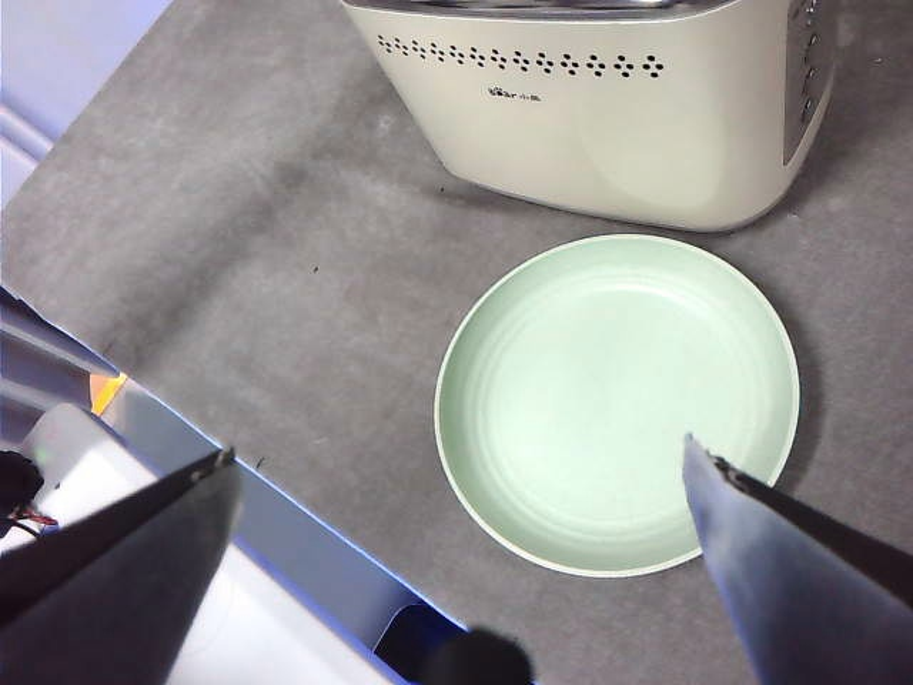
### Spatially speaking, is the toaster on the right-hand side of the gripper?
yes

### Would going 5 inches forward take the gripper's fingertips beyond the toaster?
no

### Down or up: in the picture, where is the toaster compared with the plate at pixel (616,346)?
up

### Horizontally in the image, which side of the gripper is the plate at pixel (616,346) on?
right

